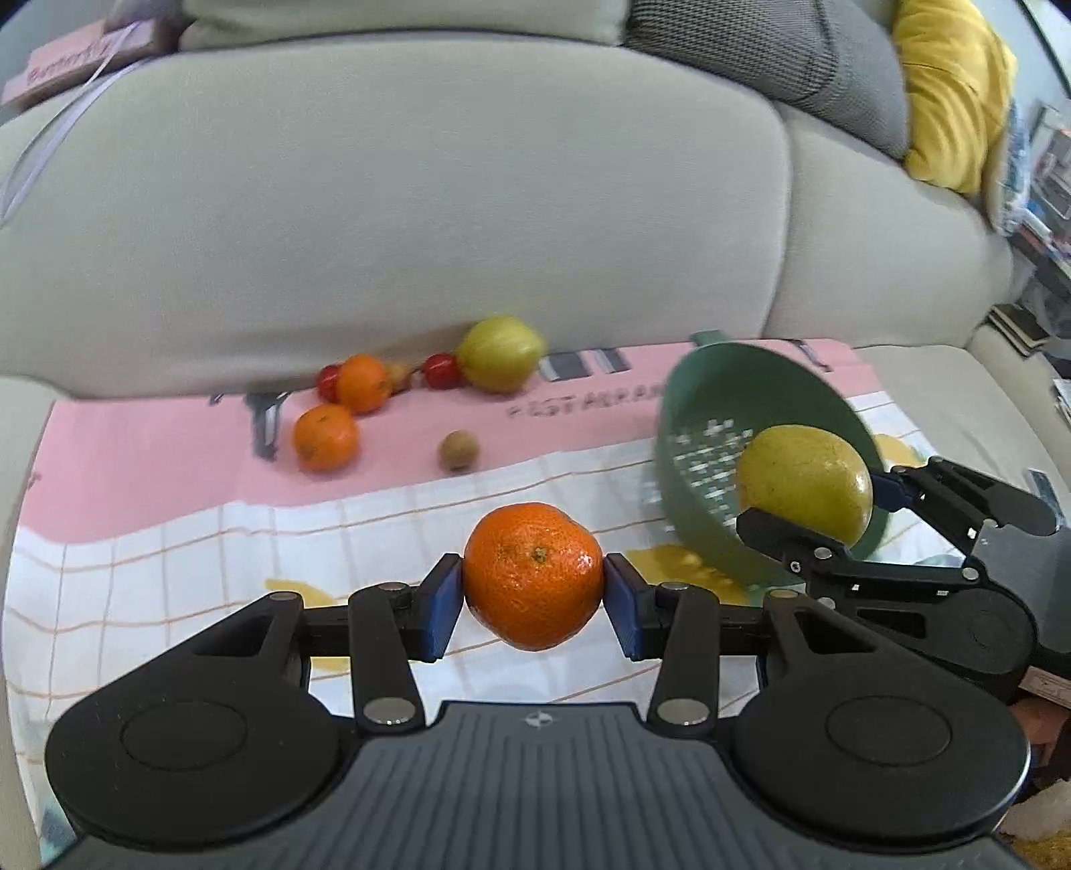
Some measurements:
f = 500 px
In this photo, the way the orange mandarin must go, left or right, to reach the checked cloth at <201, 555> is left.
Looking at the image, the tilted bowl at <696, 401> is positioned relative to the orange mandarin in this vertical direction: up.
If the orange mandarin were picked up and set down at the tilted bowl at <696, 401>, it would have traveled across the image to the right.
The translation of the small brown fruit at <458, 449> that puts it where the orange mandarin at <533, 573> is, in camera coordinates, is 55 mm right, 32 mm down and 215 mm back.
In image terms, the vertical direction the checked cloth at <201, 555> must move to reach the tilted bowl at <696, 401> is up.
With the checked cloth at <201, 555> as reference, camera depth of the orange mandarin: closer.
